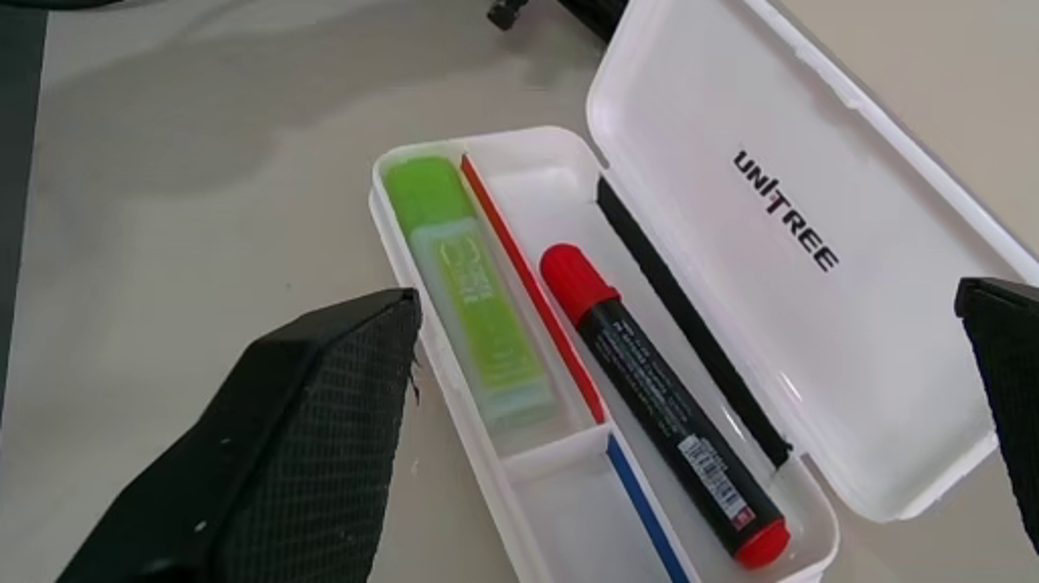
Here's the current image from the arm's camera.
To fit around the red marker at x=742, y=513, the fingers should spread 0.017 meters.
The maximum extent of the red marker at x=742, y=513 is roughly 0.126 meters.
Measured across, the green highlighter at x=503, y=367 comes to 0.024 meters.
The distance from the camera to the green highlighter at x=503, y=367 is 0.258 meters.
